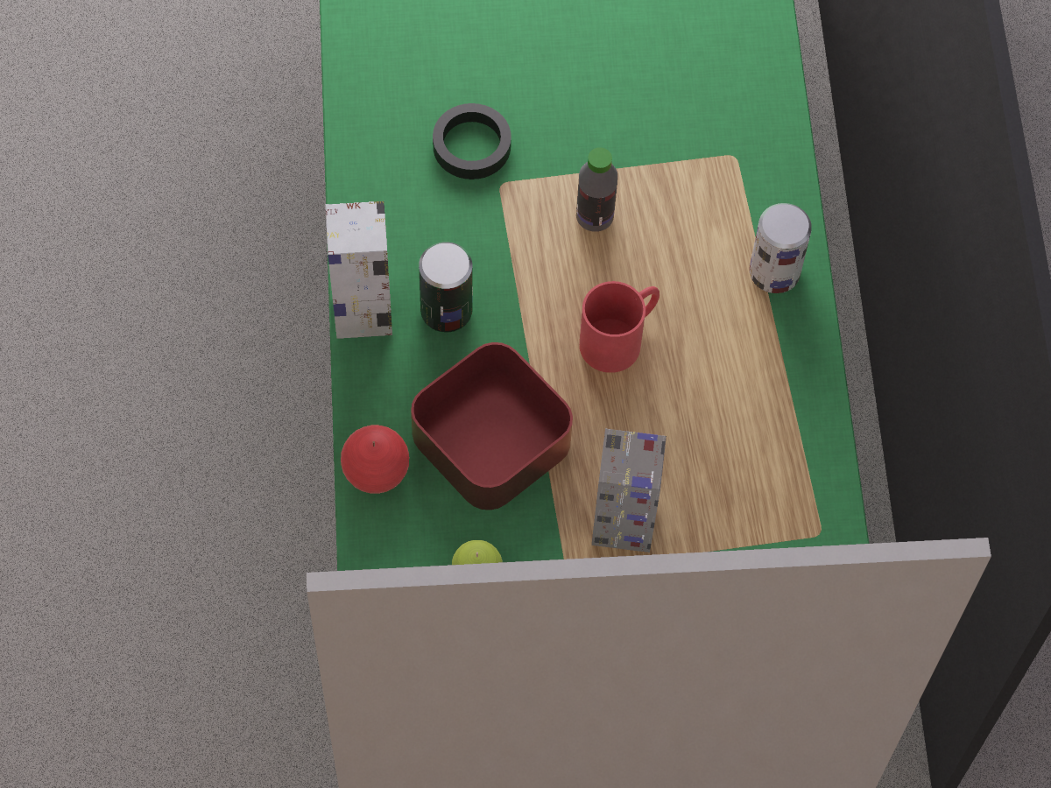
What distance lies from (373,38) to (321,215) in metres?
0.877

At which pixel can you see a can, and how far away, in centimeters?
(446,286), 294.3 centimeters

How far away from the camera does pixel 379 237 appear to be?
286.4cm

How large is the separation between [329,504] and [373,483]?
0.971 m

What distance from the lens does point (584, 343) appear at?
300.1cm

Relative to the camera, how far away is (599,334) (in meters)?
2.948

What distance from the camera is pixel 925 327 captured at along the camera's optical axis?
11.653 feet

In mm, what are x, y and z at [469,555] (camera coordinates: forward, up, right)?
(2854, -192, -66)

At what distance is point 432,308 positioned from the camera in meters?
2.999

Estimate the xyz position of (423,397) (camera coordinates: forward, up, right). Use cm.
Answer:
(295.2, -0.5, -12.5)

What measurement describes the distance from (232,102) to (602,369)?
1.405 metres

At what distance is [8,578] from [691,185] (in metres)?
1.336

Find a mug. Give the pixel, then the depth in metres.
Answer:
(614, 325), 3.055 metres

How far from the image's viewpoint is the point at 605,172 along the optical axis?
3.016 meters

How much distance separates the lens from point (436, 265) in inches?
116.26

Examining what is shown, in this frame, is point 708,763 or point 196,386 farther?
point 196,386

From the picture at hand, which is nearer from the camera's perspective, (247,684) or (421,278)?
(421,278)

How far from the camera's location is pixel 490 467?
2.963 m

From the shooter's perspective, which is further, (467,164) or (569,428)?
(467,164)
